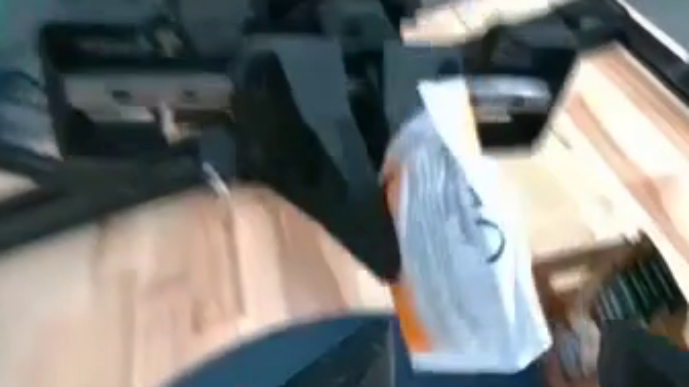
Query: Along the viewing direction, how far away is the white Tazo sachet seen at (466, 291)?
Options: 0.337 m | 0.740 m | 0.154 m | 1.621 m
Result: 0.154 m
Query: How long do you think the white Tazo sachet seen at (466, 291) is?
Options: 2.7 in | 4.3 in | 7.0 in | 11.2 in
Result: 2.7 in
